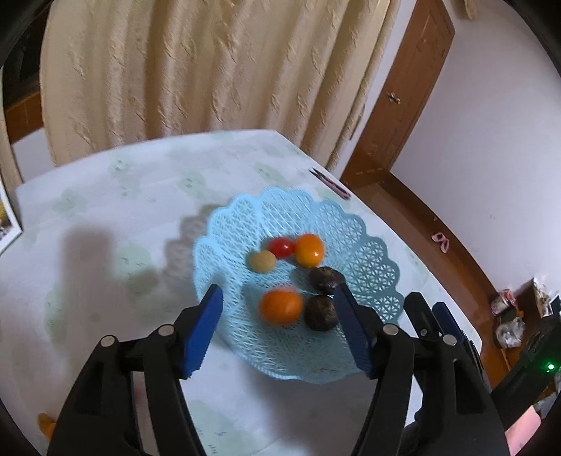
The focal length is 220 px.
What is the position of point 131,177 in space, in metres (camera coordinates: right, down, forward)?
(-0.241, -0.088, 0.287)

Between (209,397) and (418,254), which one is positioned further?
(418,254)

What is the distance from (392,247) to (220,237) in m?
0.284

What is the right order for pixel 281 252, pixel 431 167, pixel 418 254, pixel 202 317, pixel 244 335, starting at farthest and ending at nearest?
pixel 431 167 → pixel 418 254 → pixel 281 252 → pixel 244 335 → pixel 202 317

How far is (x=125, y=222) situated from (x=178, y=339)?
0.783 ft

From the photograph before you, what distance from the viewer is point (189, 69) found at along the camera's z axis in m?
0.460

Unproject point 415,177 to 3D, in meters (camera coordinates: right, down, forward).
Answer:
(1.511, -0.596, 1.978)

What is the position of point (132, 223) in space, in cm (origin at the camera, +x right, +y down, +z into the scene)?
(-19.0, -1.0, 23.5)

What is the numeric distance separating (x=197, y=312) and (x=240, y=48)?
61.2cm

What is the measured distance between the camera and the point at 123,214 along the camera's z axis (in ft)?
0.788

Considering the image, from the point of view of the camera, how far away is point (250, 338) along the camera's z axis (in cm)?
16.2

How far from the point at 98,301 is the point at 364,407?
0.301 metres

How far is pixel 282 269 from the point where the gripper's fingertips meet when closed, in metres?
0.119

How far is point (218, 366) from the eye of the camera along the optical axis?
16.2cm

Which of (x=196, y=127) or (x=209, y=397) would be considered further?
(x=196, y=127)

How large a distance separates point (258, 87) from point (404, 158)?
6.644 ft

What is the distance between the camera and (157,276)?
204mm

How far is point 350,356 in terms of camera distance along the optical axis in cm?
16.2

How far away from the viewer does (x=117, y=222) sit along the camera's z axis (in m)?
0.229

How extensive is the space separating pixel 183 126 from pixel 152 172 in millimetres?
382

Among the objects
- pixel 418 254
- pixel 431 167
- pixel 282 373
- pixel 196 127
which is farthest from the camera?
pixel 431 167

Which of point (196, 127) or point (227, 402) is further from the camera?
point (196, 127)

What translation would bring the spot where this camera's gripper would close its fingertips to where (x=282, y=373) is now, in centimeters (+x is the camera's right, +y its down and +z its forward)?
(0.3, 6.7, 0.0)

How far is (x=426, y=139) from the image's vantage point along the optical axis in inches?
67.91

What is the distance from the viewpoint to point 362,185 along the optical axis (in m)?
1.984

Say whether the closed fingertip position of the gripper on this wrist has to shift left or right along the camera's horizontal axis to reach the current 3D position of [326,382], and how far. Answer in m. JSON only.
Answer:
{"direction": "right", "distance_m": 0.035}

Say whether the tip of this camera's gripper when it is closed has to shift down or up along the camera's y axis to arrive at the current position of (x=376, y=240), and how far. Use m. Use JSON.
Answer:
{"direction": "up", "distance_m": 0.024}
